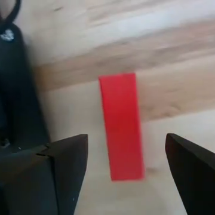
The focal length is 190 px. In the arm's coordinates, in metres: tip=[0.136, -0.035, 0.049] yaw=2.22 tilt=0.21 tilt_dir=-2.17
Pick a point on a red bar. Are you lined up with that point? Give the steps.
Red bar: at (122, 124)
Spot straight below the gripper: (125, 123)
Offset right in the picture ≈ -0.004 m
Offset up in the picture ≈ -0.002 m
Picture right, in the arm's axes = (cos(yaw), sin(yaw)) = (cos(2.22), sin(2.22)) = (-0.605, 0.797)
Picture up, in the arm's axes = (-sin(yaw), cos(yaw)) = (-0.797, -0.605)
Move = offset right × picture right + offset up × picture up = -0.004 × (-0.605, 0.797) + (-0.002) × (-0.797, -0.605) = (0.004, -0.002) m
Goal = tip + move = (0.136, -0.035) + (0.004, -0.002) = (0.140, -0.037) m
Distance to move = √(0.004² + (-0.002)²) = 0.004 m
Lined up (within 0.02 m)? 0.004 < 0.02, so yes
